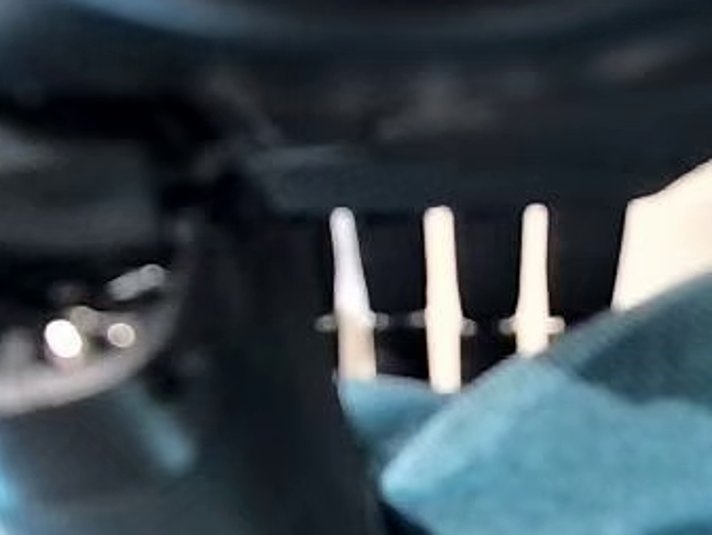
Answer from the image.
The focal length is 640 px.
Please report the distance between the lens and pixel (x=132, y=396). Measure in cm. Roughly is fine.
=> 7
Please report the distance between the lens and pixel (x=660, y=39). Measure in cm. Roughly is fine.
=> 5
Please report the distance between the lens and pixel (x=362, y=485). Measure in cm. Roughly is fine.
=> 9
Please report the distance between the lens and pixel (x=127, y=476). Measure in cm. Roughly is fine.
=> 7
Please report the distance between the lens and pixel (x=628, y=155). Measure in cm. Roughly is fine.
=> 6
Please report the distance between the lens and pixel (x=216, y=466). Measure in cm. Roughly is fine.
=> 7
